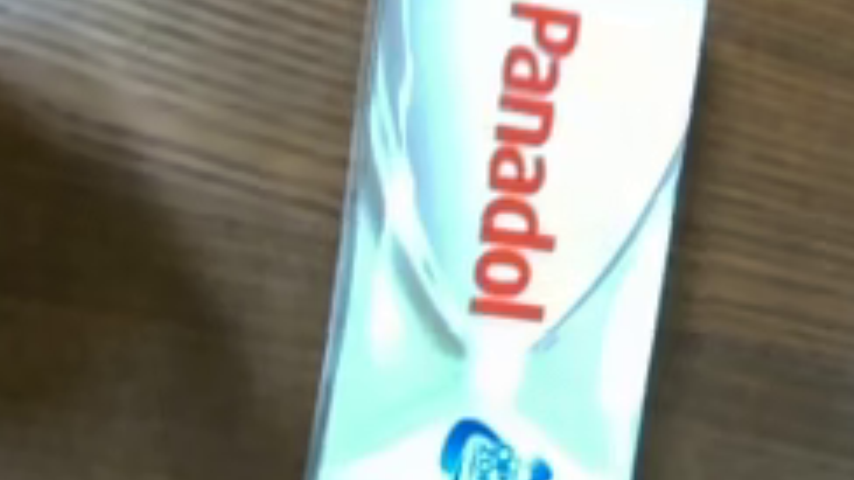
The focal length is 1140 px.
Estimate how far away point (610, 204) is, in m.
0.173
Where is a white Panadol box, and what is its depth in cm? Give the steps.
Location: (530, 75)
Endpoints: (330, 331), (646, 374)
Span in pixels = √((646 - 330)² + (374 - 331)²) = 319 px
True span ≈ 4.8 cm
Depth = focal length · true span / span in pixels = 1140 · 4.8 / 319 = 17.2 cm
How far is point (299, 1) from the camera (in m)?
0.188
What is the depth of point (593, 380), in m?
0.175
